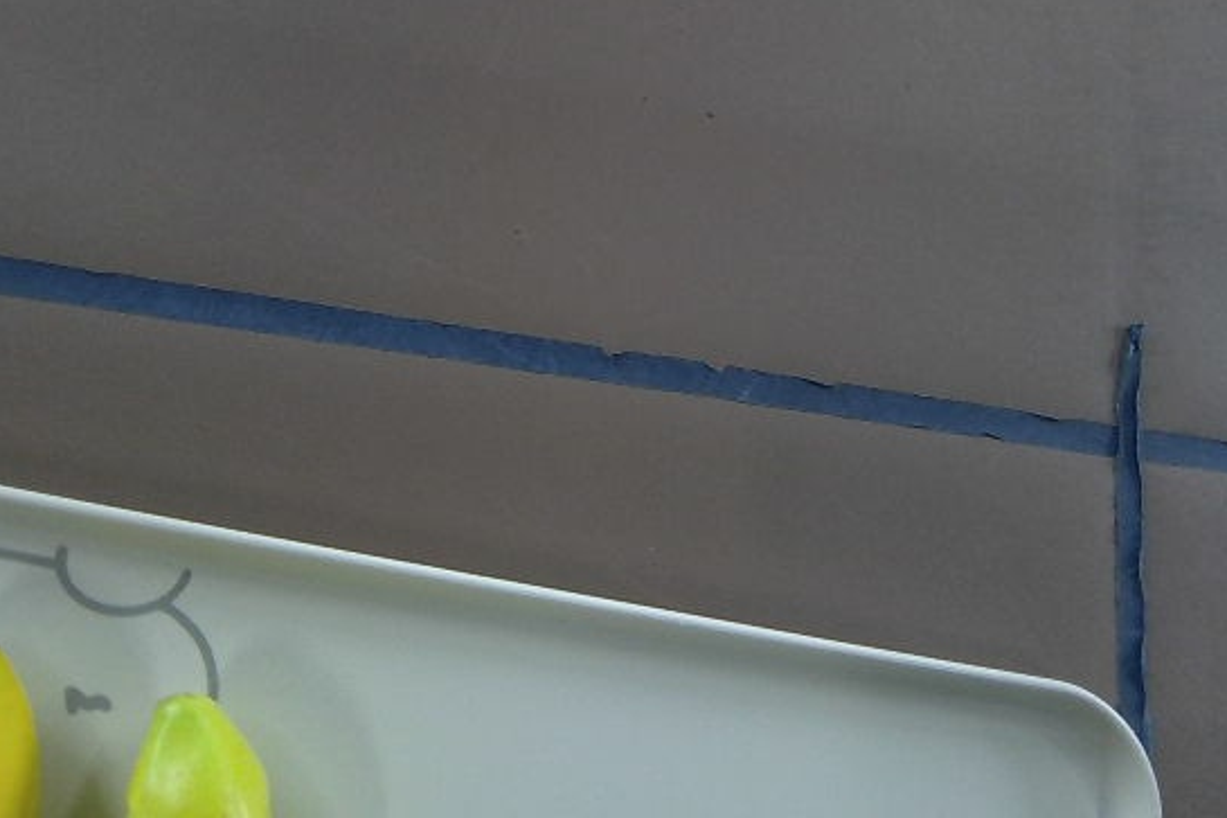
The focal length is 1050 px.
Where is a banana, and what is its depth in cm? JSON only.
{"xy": [199, 771], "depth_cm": 22.4}
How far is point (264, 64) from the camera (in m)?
0.293
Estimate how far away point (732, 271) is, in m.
0.309
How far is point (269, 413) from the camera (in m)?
0.271
